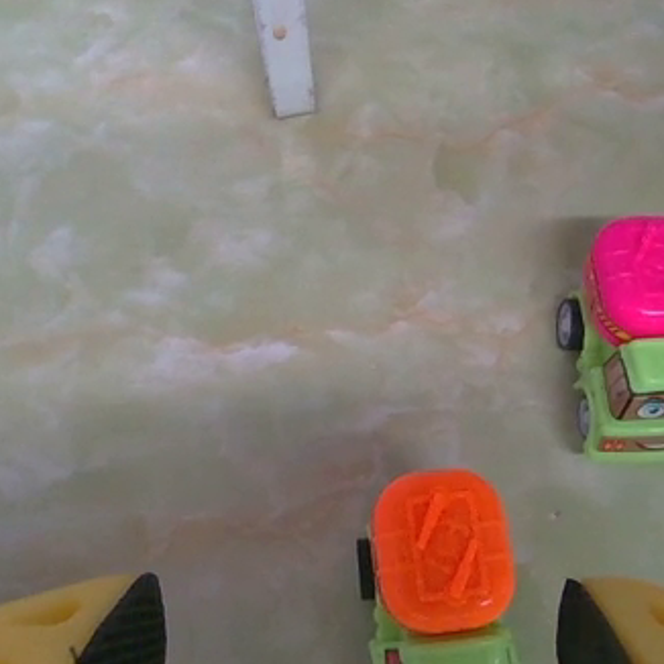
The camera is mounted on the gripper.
Which sideways nudge to the magenta-topped truck seen at x=650, y=328 is the risky one with the orange-topped green toy truck seen at x=440, y=603 nearby, right or left from the camera's view?
Left

If objects were handed over in order from the top of the image to the bottom, which of the magenta-topped truck seen at x=650, y=328 or the orange-topped green toy truck seen at x=440, y=603 would be handed over first?
The magenta-topped truck

To approach the orange-topped green toy truck seen at x=440, y=603 from the side facing the magenta-topped truck seen at x=650, y=328, do I come in from the left or right, in the camera view?
Right

